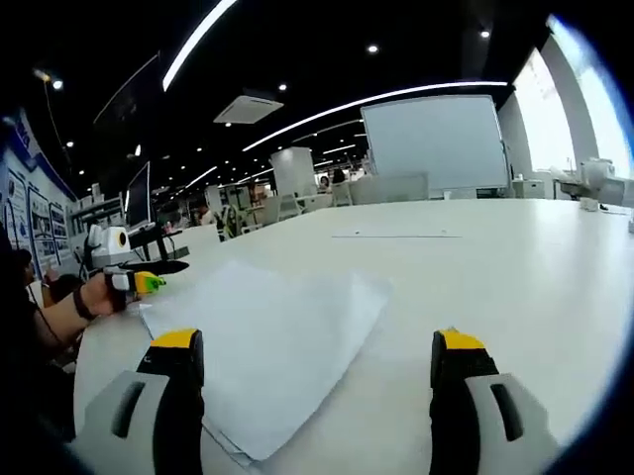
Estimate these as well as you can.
What's the camera's distance to pixel (448, 190)? (in mm) No need to be exact.
about 1047 mm
What's the camera's distance to pixel (402, 181)? (in mm) No need to be exact.
about 1024 mm
What's the camera's distance to pixel (434, 287)? (in mm) No need to be exact.
about 198 mm
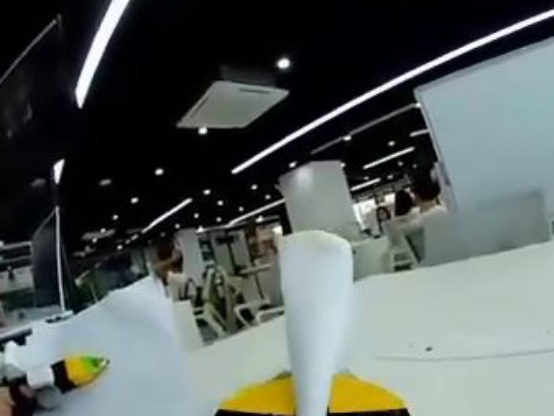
What's the camera's distance to pixel (388, 244)? (in mm) No need to be exact.
about 3524 mm
What's the camera's distance to pixel (449, 300)? (in mm) No need to be exact.
about 550 mm
What's the camera's distance to pixel (443, 183)? (in mm) No need to be exact.
about 1123 mm
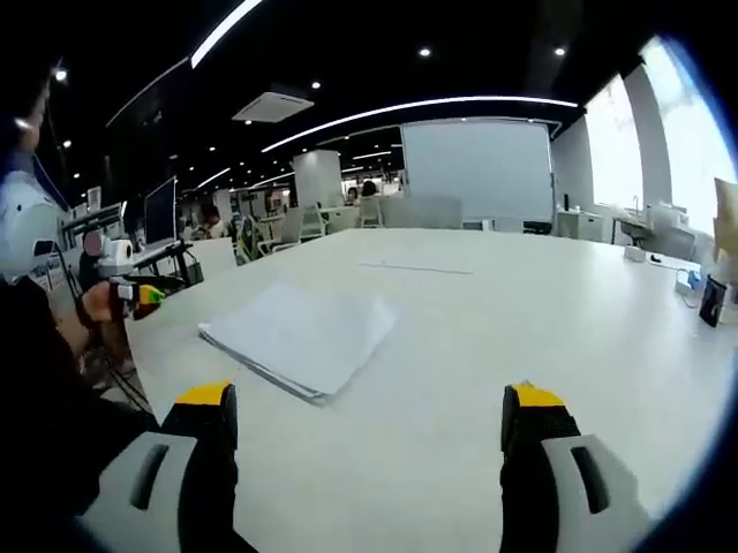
What's the camera's distance to pixel (445, 422)? (in mm) No need to be exact.
about 175 mm
What's the camera's distance to pixel (480, 92)? (in mm) No need to be exact.
about 2783 mm
What's the camera's distance to pixel (453, 479)? (in mm) No need to be exact.
about 121 mm
